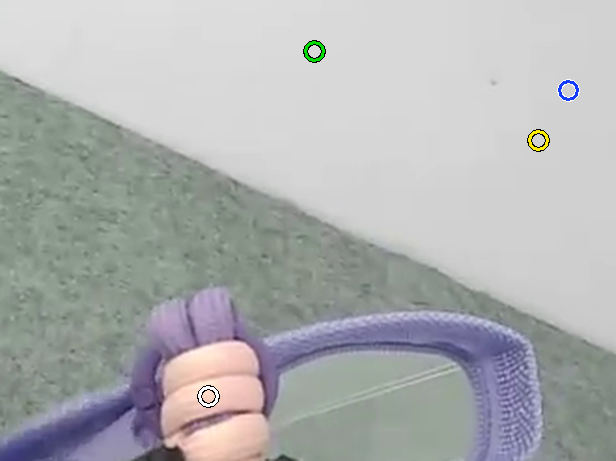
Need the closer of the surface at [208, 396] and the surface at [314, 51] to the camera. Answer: The surface at [208, 396]
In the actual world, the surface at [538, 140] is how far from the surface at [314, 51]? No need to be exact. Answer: 5 inches
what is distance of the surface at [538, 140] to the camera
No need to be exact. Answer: 19 inches
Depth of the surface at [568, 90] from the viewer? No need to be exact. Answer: 18 inches
